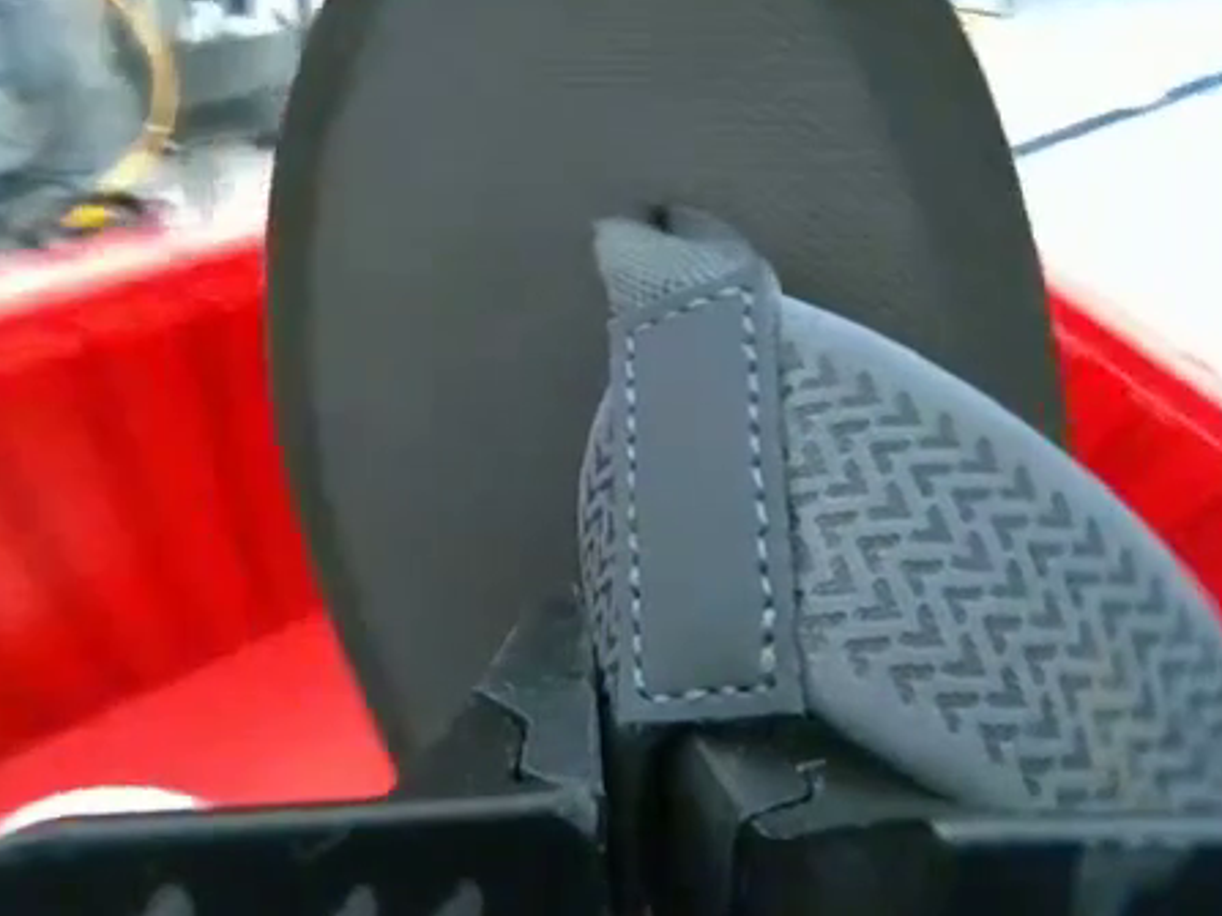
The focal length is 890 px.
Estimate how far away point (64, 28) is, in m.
2.254
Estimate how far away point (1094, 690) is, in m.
0.070
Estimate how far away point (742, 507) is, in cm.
7.9
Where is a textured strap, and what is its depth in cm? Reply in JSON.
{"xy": [703, 665], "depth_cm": 7.5}
